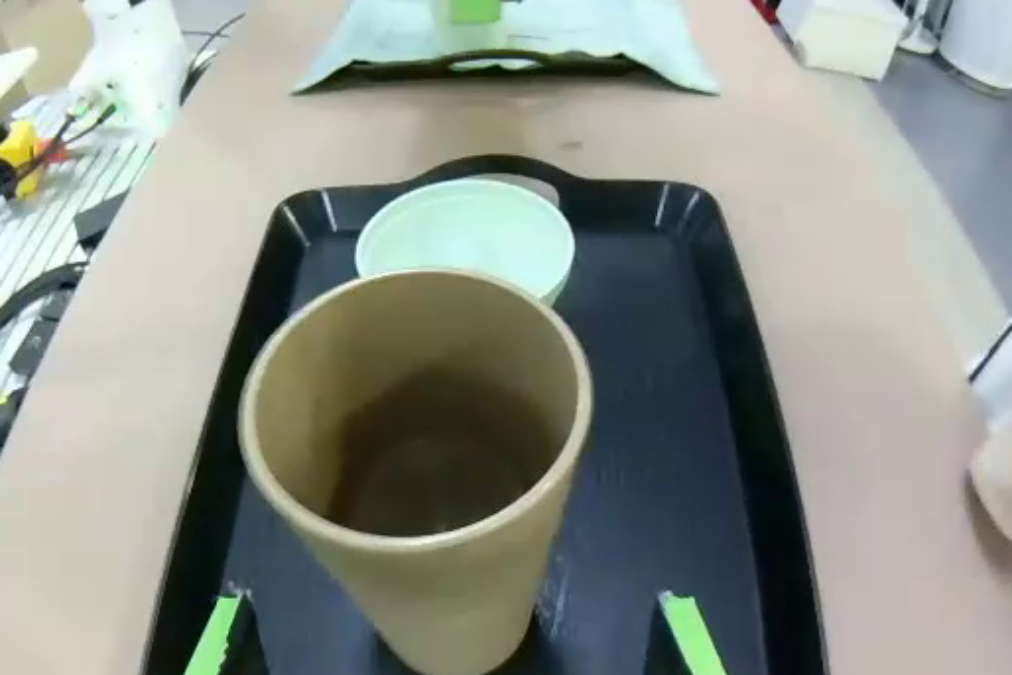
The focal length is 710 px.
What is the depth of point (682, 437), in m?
0.349
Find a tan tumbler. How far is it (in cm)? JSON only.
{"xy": [418, 404], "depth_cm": 23.9}
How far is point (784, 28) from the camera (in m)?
2.302
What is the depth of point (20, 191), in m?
0.807
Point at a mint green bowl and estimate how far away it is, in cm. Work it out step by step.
Pixel: (487, 227)
Edges: (370, 220), (572, 250)
Apparent size = √((572 - 370)² + (250 - 220)²) = 204 px
True size ≈ 11.2 cm
Distance = focal length · true size / apparent size = 710 · 11.2 / 204 = 39.0 cm
